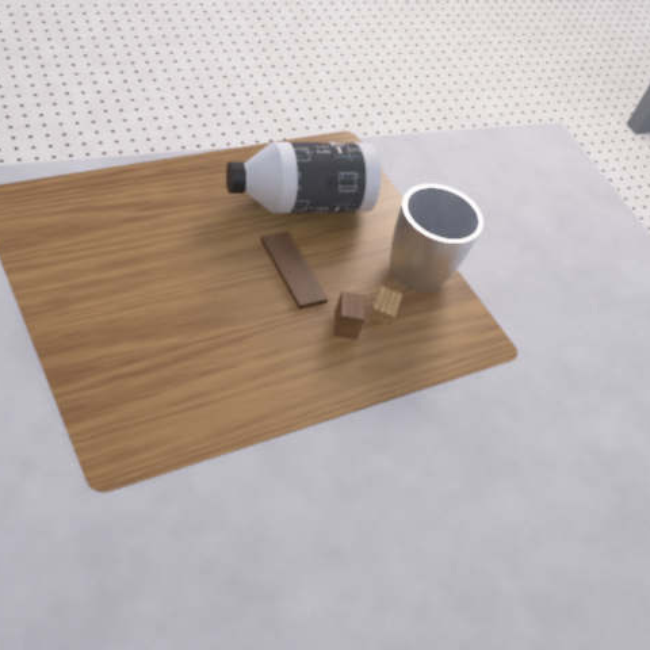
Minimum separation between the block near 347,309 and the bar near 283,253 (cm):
1 centimeter
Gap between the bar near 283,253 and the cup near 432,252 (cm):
8 centimeters
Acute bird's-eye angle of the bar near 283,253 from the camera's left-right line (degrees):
64 degrees
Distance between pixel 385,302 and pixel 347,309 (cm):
5 centimeters
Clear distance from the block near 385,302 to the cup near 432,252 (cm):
2 centimeters
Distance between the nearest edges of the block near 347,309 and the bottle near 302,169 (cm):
11 centimeters
